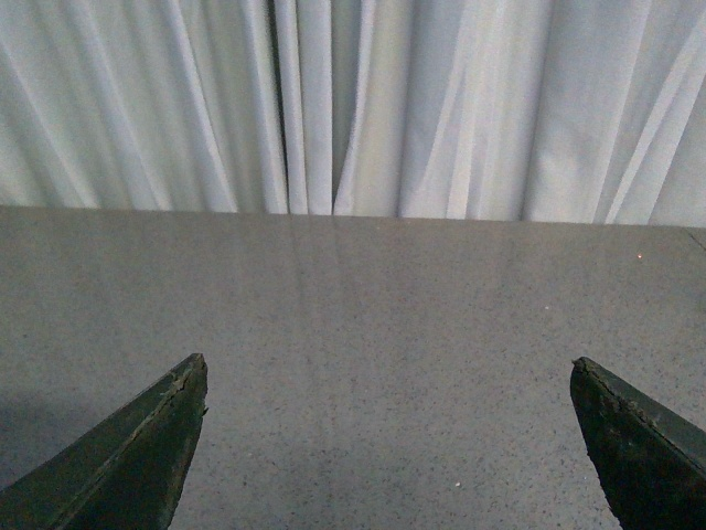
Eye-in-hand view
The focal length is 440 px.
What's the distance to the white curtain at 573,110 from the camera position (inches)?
21.3

